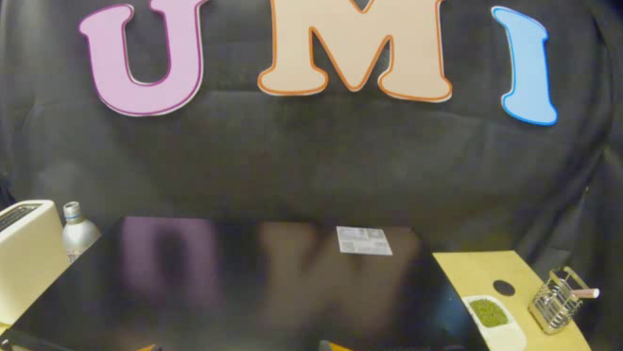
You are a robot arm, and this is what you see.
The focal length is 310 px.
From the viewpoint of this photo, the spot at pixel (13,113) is 502 millimeters away.
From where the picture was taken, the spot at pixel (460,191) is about 665 millimeters away.
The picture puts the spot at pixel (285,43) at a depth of 542 millimeters.
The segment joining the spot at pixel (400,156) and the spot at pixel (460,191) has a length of 182 millimeters.
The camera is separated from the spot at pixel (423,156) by 636 millimeters.
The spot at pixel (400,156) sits 634 millimeters from the camera.
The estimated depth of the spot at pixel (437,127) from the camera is 614 millimeters.
